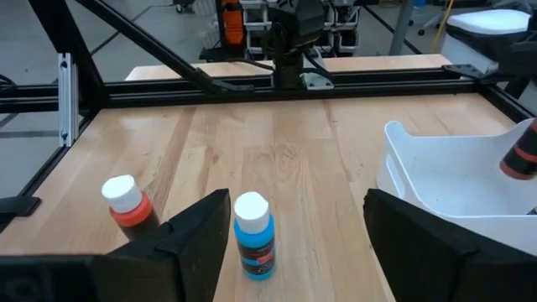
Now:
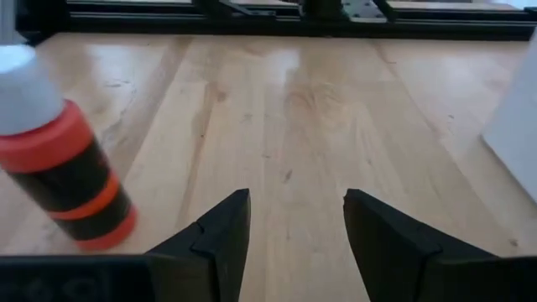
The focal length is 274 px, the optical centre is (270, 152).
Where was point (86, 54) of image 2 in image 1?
[124, 127]
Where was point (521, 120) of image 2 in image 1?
[384, 174]
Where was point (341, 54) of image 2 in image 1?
[299, 116]
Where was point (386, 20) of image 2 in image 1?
[333, 87]
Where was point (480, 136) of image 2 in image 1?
[375, 179]
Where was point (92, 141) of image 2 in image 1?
[151, 208]
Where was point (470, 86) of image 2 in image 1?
[383, 139]
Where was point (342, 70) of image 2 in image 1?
[298, 130]
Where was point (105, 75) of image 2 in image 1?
[139, 145]
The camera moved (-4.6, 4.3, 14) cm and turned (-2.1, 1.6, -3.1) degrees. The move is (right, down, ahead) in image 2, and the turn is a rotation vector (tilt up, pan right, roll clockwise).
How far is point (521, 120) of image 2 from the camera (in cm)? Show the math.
In image 1: (384, 174)
Lens distortion: small
With the camera's turn undone = (384, 174) rotated by (2.1, -1.6, 3.1) degrees = (374, 170)
Disparity in x = 374 - 521 = -147 px
Pixels from centre = 374 - 270 = 104 px
Depth = (focal length × move right - pixels from centre × move ahead) / disparity = (274 × (-4.6) - 104 × 14) / (-147) = (-1260.4 - 1456) / (-147) = -2716.4 / (-147) = 18.5 cm
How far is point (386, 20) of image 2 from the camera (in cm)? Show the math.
In image 1: (333, 87)
Lens distortion: small
With the camera's turn undone = (333, 87) rotated by (2.1, -1.6, 3.1) degrees = (329, 80)
Disparity in y = 80 - 20 = 60 px
Pixels from centre = 80 - 152 = -72 px
Depth = (focal length × move down - pixels from centre × move ahead) / disparity = (274 × 4.3 - (-72) × 14) / 60 = (1178.2 - (-1008)) / 60 = 2186.2 / 60 = 36.4 cm
